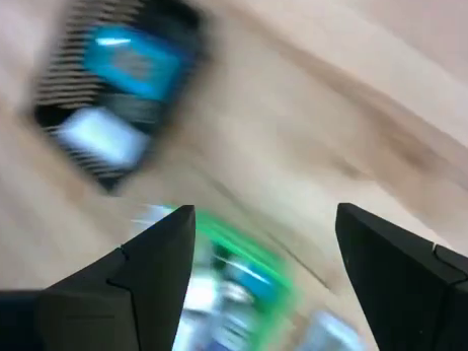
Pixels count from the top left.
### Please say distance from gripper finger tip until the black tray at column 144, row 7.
0.236 meters

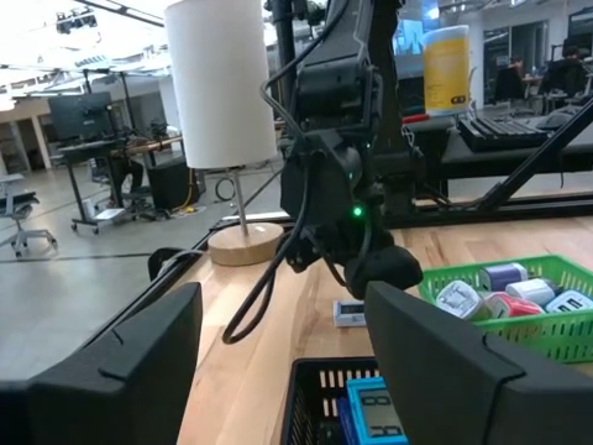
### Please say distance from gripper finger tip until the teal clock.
0.186 meters

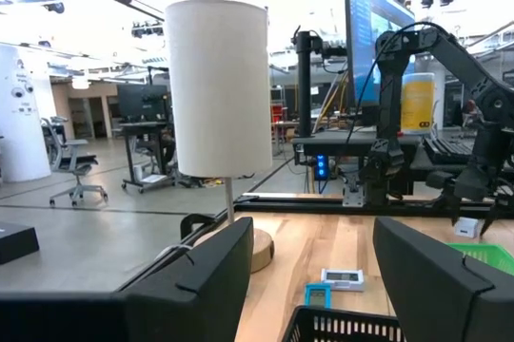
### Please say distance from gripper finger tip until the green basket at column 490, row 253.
0.446 meters

